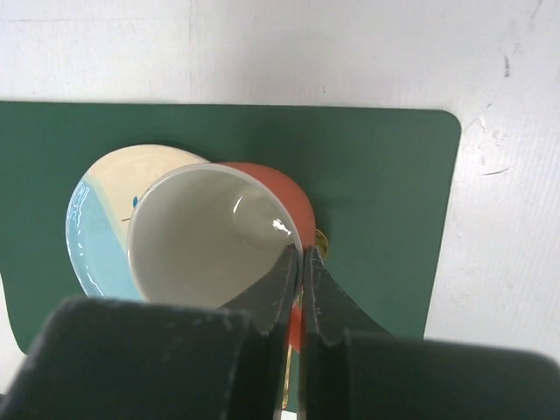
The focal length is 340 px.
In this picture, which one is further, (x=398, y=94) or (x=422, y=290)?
(x=422, y=290)

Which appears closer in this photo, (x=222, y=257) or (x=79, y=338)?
(x=79, y=338)

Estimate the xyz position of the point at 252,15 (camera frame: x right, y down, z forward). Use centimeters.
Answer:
(-2.0, -13.6, 23.2)

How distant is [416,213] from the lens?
258 millimetres

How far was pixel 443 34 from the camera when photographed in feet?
0.722

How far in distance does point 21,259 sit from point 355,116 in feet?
1.093

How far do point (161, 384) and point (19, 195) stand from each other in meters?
0.351

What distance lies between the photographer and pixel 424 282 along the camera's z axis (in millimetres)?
274

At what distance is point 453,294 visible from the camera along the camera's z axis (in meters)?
0.276

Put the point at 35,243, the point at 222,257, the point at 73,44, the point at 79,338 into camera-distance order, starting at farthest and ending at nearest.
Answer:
the point at 35,243 → the point at 73,44 → the point at 222,257 → the point at 79,338

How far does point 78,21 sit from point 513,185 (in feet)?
1.112

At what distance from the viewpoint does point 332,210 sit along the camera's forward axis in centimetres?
26.6

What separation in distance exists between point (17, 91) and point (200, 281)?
0.232 metres

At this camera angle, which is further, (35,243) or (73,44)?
(35,243)

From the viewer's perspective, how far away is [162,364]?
0.033 m

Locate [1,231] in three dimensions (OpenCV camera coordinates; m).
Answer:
(-0.263, 0.016, 0.317)

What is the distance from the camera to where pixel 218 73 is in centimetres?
24.7

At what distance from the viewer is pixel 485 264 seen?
26.4 cm

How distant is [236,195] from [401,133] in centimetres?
12.4

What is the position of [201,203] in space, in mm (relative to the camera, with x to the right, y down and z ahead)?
(-45, -6, 194)

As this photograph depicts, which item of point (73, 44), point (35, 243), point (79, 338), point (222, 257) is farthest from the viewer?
point (35, 243)

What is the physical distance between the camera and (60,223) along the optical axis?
1.001ft

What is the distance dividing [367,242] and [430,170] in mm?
71
